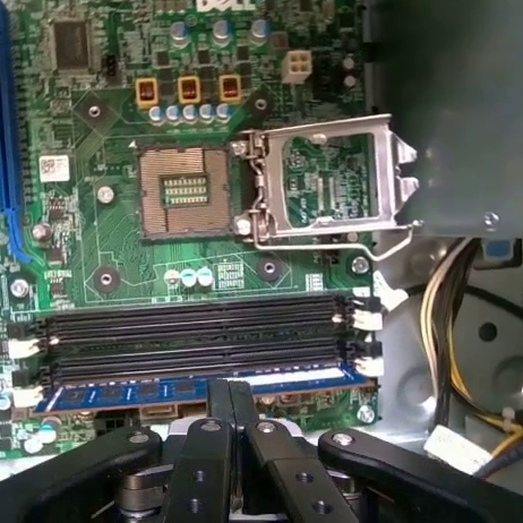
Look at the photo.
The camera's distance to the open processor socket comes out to 8 in.
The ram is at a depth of 7 in.
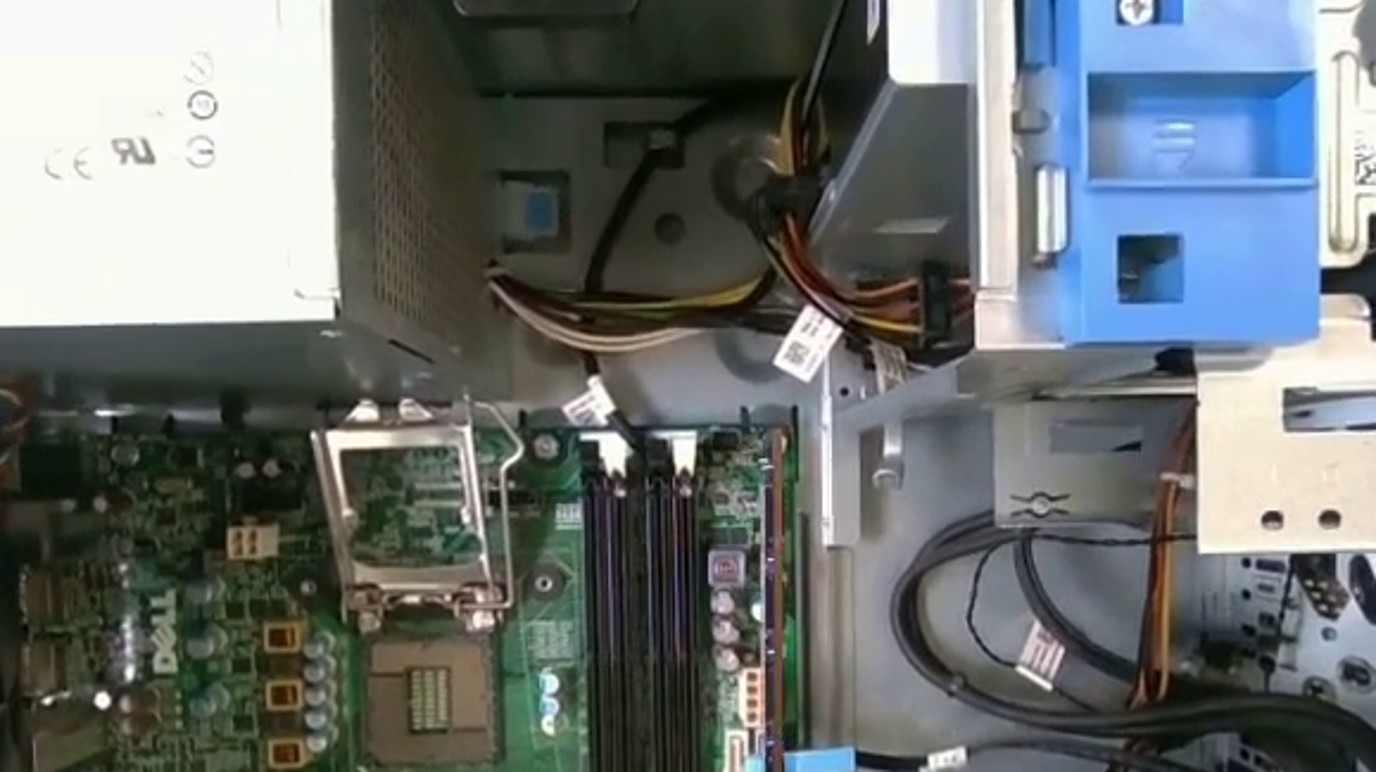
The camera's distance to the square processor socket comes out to 12 in.
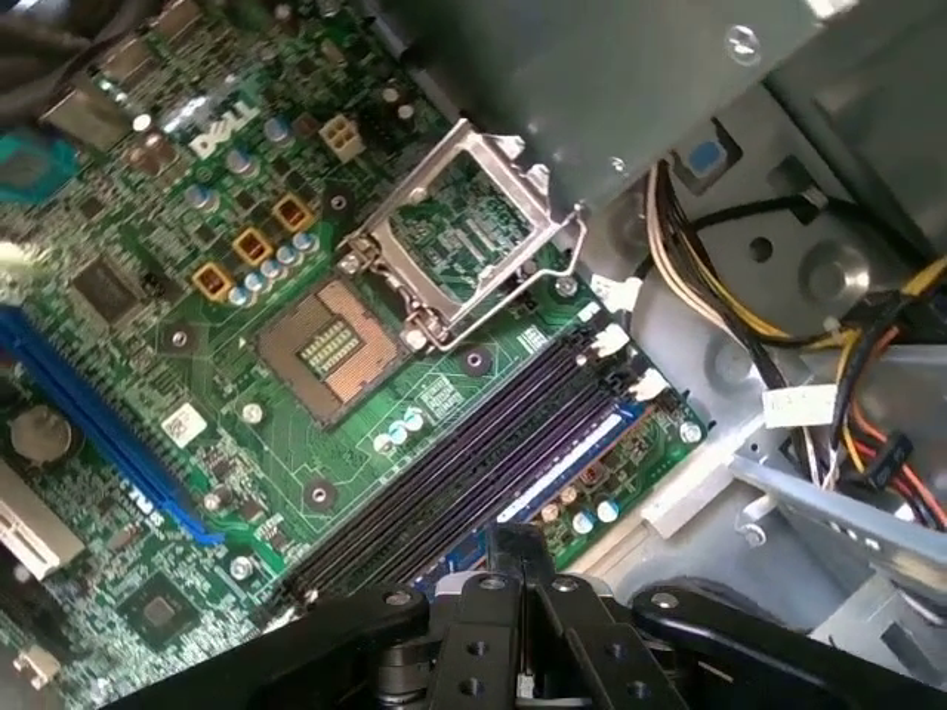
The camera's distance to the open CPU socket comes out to 8 in.
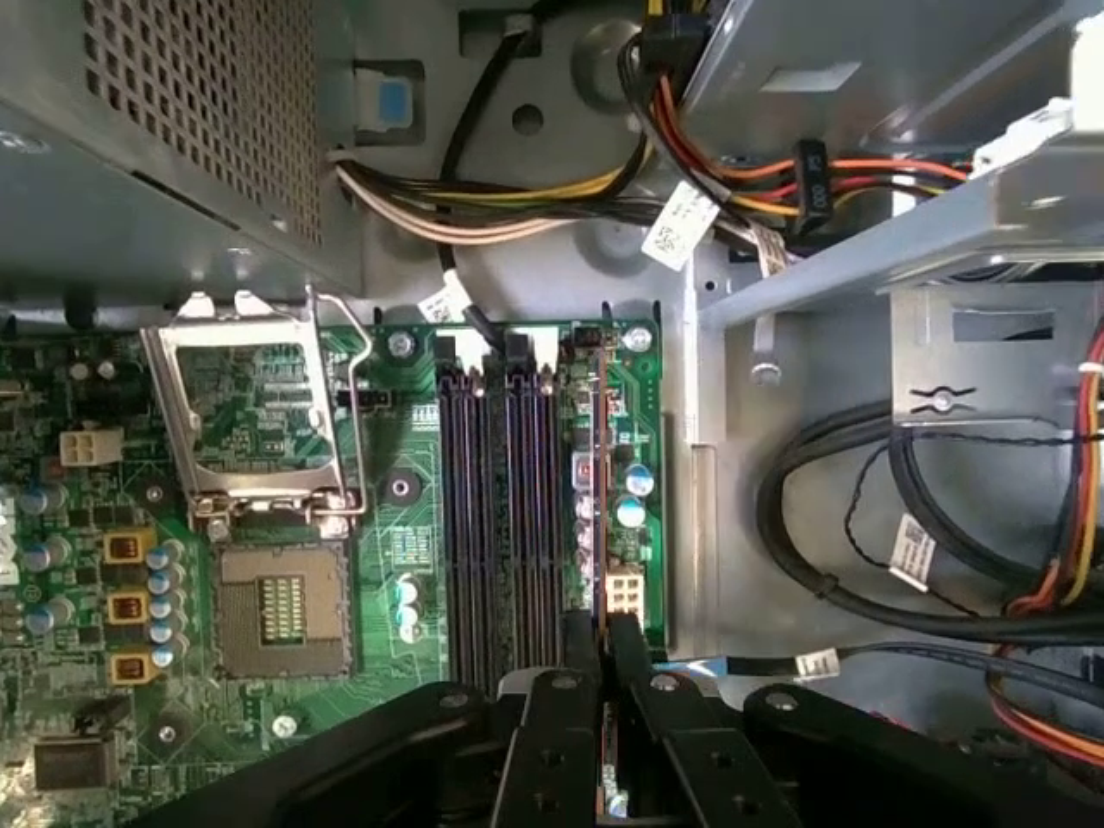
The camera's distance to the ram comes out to 8 in.
